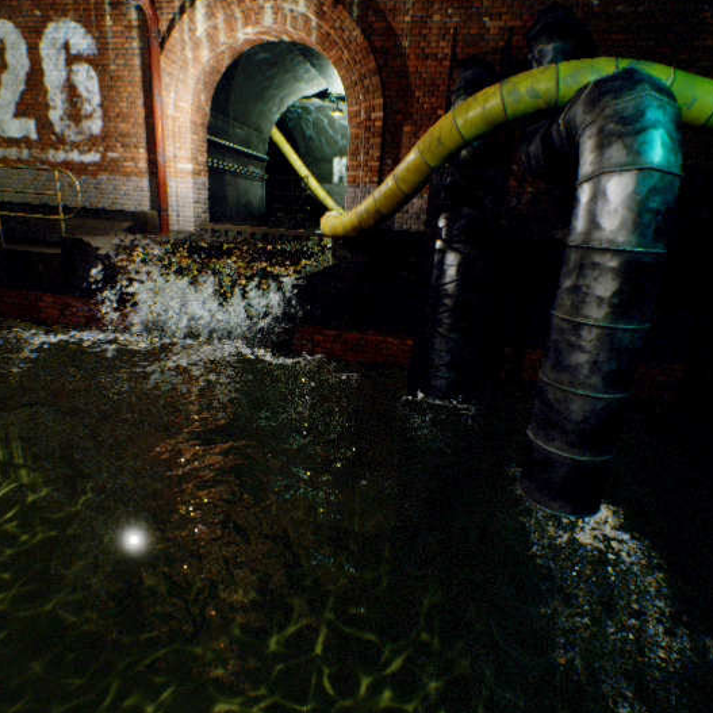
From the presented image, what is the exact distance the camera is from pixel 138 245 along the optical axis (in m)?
7.74

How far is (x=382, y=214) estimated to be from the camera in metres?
5.78

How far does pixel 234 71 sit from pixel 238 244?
431 centimetres

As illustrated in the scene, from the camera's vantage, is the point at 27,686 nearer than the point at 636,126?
No

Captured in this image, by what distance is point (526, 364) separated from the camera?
6.11 m

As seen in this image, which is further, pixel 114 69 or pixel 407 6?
pixel 114 69

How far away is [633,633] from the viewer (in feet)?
21.0

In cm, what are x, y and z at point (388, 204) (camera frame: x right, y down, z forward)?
(42, -198, 560)

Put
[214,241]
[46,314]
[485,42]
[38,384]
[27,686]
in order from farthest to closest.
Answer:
[214,241] > [38,384] > [46,314] > [485,42] > [27,686]

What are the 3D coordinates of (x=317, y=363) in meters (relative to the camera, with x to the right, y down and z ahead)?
(-0.62, 0.10, 6.73)

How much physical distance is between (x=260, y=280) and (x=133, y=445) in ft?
13.5

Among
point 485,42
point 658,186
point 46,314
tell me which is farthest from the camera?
point 46,314

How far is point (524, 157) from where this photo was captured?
5.54m

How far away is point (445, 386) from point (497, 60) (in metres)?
5.58

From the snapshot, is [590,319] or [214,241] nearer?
[590,319]

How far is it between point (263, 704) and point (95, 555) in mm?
3783

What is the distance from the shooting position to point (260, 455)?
768 centimetres

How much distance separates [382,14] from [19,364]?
8878mm

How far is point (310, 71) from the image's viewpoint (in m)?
11.7

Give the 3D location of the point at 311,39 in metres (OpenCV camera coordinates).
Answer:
(-0.79, -5.54, 7.45)

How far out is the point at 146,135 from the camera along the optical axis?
27.8 ft

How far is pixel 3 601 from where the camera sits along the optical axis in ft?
21.8

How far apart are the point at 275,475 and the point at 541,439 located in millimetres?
5211
